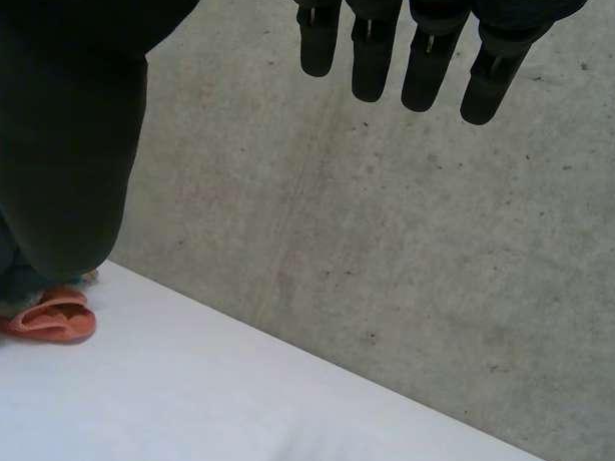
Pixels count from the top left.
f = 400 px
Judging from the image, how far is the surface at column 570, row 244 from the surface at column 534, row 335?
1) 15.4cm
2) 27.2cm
1
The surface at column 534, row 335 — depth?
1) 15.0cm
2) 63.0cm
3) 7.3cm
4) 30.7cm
2
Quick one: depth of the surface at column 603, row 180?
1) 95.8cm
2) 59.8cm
2
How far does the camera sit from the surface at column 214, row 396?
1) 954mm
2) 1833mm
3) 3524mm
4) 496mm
4
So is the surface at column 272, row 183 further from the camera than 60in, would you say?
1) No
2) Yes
1
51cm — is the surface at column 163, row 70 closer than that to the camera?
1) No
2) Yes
1
